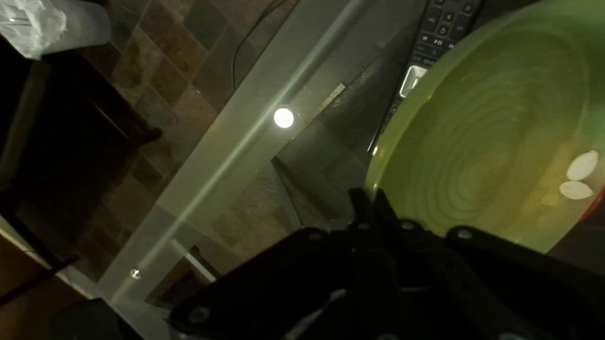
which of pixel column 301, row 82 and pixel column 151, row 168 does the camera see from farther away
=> pixel column 151, row 168
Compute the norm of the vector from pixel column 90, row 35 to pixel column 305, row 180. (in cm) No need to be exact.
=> 105 cm
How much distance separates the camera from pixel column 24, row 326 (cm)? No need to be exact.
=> 177 cm
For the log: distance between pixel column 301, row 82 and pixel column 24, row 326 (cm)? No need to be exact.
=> 214 cm
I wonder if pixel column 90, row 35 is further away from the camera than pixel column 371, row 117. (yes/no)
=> yes
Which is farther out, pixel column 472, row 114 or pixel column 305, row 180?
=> pixel column 305, row 180
